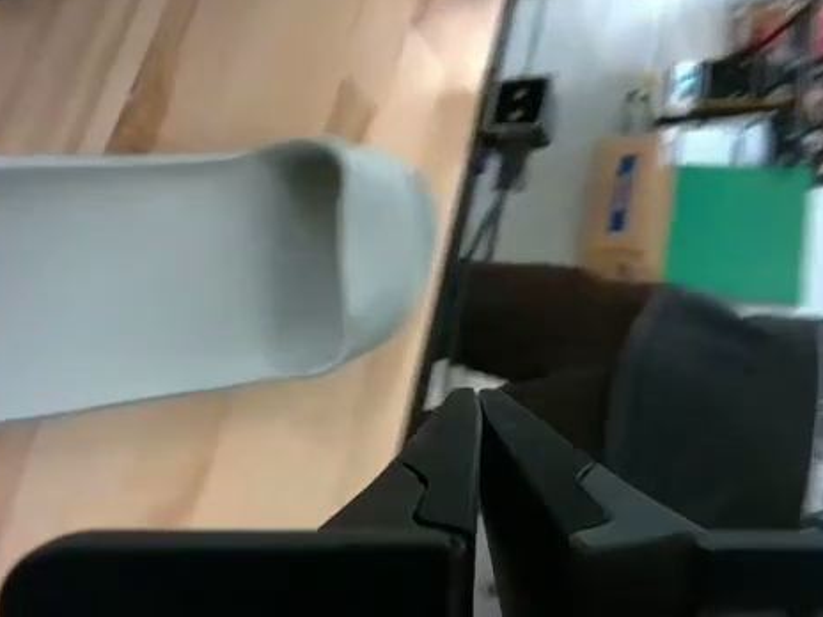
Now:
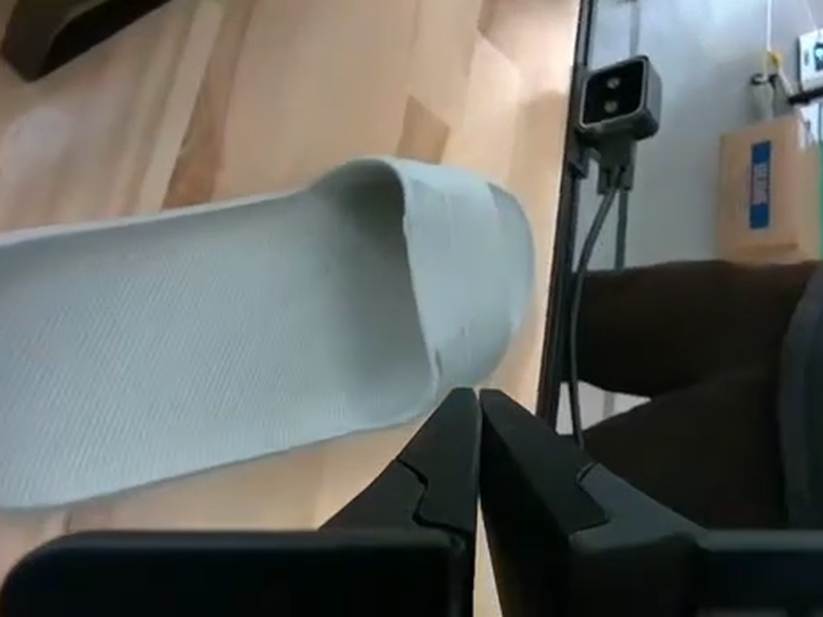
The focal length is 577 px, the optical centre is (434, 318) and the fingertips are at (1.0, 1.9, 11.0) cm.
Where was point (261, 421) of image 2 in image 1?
[187, 363]
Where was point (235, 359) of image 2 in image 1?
[169, 304]
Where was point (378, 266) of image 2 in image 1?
[305, 236]
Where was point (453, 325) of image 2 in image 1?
[366, 298]
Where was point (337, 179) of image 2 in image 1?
[282, 153]
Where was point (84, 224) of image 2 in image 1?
[38, 157]
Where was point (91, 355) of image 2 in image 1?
[34, 285]
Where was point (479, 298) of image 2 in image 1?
[389, 278]
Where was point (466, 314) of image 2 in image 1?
[378, 290]
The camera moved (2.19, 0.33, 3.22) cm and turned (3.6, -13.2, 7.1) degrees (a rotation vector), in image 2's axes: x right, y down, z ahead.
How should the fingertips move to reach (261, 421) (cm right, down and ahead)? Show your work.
Match in image 1: (187, 363)
Lens distortion: small
Corrected for the turn = (187, 363) rotated by (-3.6, 13.2, -7.1) degrees = (340, 416)
Disparity in x = 340 - 261 = 79 px
Pixels from centre = 340 - 434 = -94 px
Depth = (focal length · move right - pixels from centre · move ahead) / disparity = (577 · 2.19 - (-94) · 3.22) / 79 = (1263.63 - (-302.68)) / 79 = 1566.31 / 79 = 19.8 cm
Right of the camera = (x - centre x) · depth / focal length = (261 - 434) · 19.8 / 577 = -5.9 cm
Down from the camera = (y - centre y) · depth / focal length = (421 - 318) · 19.8 / 577 = 3.5 cm
Offset = (right, down, depth) - fingertips = (-5.9, 3.5, 19.8) - (1.0, 1.9, 11.0) = (-6.9, 1.6, 8.8) cm
Between the fingers? no
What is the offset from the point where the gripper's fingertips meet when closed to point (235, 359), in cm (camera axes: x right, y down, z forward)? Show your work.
Match in image 1: (169, 304)
Lens distortion: small
Corrected for the turn = (169, 304) rotated by (-3.6, 13.2, -7.1) degrees = (319, 363)
Disparity in x = 319 - 235 = 84 px
Pixels from centre = 319 - 434 = -115 px
Depth = (focal length · move right - pixels from centre · move ahead) / disparity = (577 · 2.19 - (-115) · 3.22) / 84 = (1263.63 - (-370.3)) / 84 = 1633.93 / 84 = 19.5 cm
Right of the camera = (x - centre x) · depth / focal length = (235 - 434) · 19.5 / 577 = -6.7 cm
Down from the camera = (y - centre y) · depth / focal length = (359 - 318) · 19.5 / 577 = 1.4 cm
Offset = (right, down, depth) - fingertips = (-6.7, 1.4, 19.5) - (1.0, 1.9, 11.0) = (-7.7, -0.5, 8.5) cm
Between the fingers? no
